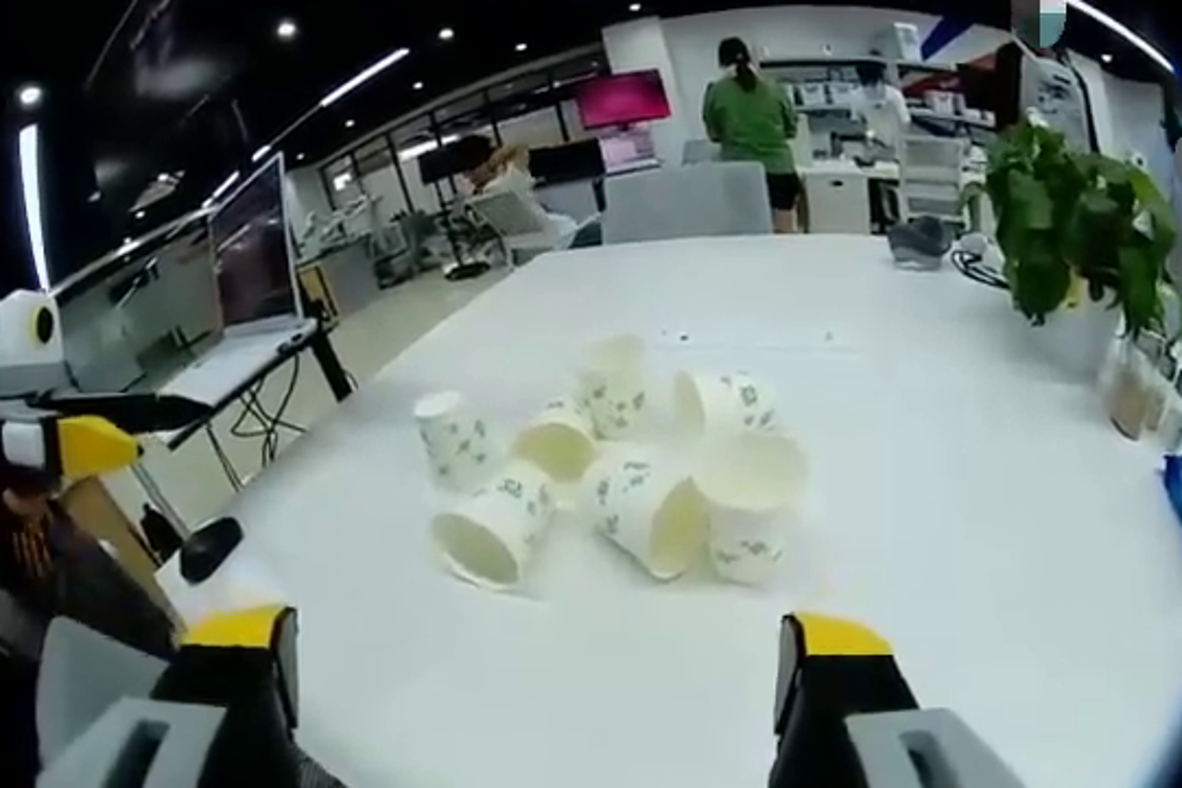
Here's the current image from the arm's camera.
Operator: Work out how far the cup at (486, 538) is from the camera's viewpoint. Answer in millimeters. Answer in a sentence.
Robot: From the lens, the cup at (486, 538) is about 306 mm away.
Operator: Do you know how wide the cup at (486, 538) is, in millimeters? Answer in a sentence.
Robot: Measured across, the cup at (486, 538) comes to 62 mm.
Operator: What's the range from the camera to the dark computer mouse at (210, 544), in millimeters? Answer in a sentence.
Robot: The camera sees the dark computer mouse at (210, 544) at a depth of 422 mm.
